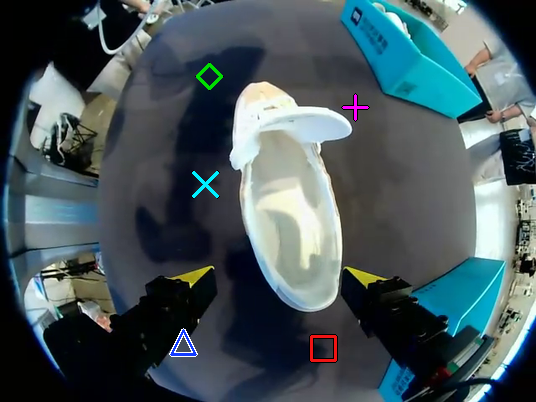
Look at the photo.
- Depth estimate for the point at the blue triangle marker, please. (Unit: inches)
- approx. 8.8 inches
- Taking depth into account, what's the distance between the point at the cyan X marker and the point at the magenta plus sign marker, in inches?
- approx. 11.3 inches
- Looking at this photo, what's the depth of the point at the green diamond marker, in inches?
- approx. 10.2 inches
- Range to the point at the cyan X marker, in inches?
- approx. 9.6 inches
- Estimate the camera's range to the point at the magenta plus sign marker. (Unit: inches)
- approx. 10.3 inches
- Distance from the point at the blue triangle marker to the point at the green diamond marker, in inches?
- approx. 20.4 inches
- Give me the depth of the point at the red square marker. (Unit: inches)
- approx. 9.2 inches
